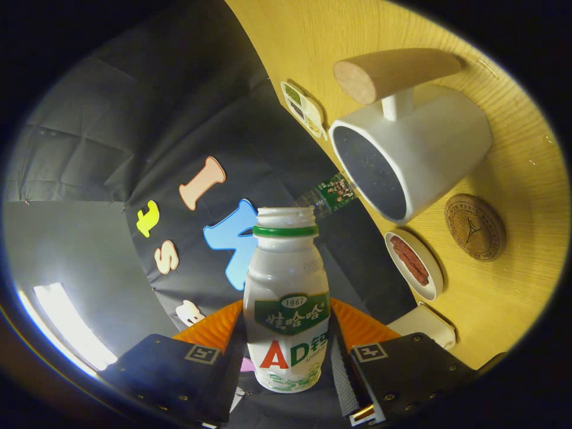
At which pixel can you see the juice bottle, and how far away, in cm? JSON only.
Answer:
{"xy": [287, 310], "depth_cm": 9.4}

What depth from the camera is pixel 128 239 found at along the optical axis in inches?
40.65

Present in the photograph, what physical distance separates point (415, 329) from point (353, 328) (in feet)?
1.319

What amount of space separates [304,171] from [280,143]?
182 mm

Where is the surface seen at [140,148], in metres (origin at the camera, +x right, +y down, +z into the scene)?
(-0.782, -0.420, 0.780)

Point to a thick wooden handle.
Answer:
(391, 72)

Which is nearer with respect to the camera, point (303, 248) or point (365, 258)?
point (303, 248)

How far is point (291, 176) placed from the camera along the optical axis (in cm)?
77.6

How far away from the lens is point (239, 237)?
81.3 cm

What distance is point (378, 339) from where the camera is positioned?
0.073m

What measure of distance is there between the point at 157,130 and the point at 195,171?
1.152 feet

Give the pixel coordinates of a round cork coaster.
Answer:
(475, 227)

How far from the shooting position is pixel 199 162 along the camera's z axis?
887 mm

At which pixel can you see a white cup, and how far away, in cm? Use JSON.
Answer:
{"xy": [427, 152], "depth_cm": 6.6}

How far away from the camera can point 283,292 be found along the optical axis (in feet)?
0.316

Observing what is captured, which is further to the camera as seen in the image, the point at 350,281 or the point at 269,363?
the point at 350,281

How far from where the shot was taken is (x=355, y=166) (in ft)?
0.404

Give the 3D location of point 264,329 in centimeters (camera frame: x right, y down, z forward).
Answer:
(-1.3, 7.7, 9.5)

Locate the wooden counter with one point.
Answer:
[504, 310]

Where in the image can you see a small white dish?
(414, 264)

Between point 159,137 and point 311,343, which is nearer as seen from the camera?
point 311,343

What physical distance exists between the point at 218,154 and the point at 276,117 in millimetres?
335

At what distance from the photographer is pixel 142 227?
3.238ft
